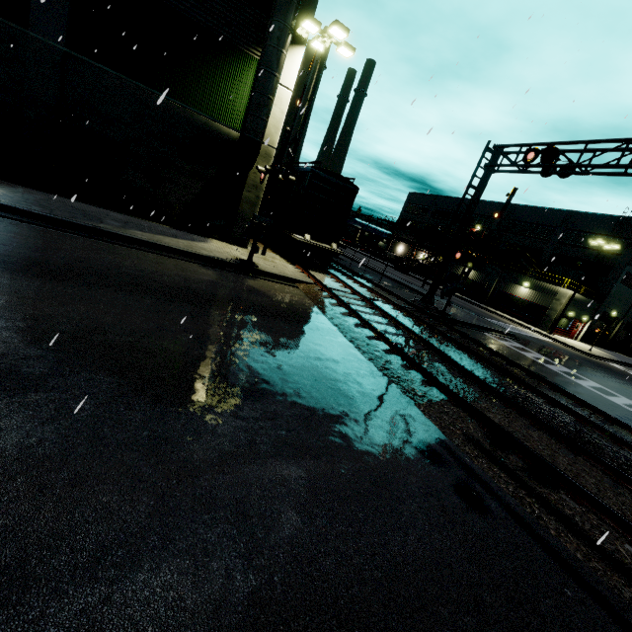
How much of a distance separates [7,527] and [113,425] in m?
1.22

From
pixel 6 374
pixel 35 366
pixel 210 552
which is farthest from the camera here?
pixel 35 366

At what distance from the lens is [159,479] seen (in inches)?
121

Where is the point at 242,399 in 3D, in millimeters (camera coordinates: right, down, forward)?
(-1099, 1247, 4723)

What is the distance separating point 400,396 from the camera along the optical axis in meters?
6.74

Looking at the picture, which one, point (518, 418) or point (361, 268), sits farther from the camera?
point (361, 268)

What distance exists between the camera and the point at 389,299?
15.9 meters

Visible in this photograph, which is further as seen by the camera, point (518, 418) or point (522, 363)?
point (522, 363)

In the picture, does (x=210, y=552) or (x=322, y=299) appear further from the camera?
(x=322, y=299)

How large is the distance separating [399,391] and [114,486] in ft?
18.1

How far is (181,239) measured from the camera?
12820mm

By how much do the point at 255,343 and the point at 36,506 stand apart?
4.42m

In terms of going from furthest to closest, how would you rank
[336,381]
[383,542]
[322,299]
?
[322,299]
[336,381]
[383,542]

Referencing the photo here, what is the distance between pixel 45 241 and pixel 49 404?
6.73 meters

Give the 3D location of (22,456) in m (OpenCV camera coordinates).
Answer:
(-2.62, 1.25, 2.82)

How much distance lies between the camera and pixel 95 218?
36.1ft

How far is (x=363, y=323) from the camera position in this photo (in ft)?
34.2

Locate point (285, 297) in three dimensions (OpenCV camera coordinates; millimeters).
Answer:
(-1054, -639, 11055)

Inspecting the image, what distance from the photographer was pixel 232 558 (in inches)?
104

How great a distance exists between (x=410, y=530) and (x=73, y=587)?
10.1 feet

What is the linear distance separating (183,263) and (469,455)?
9.74 meters

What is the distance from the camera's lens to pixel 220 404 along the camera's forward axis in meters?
4.44

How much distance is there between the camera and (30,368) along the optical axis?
151 inches
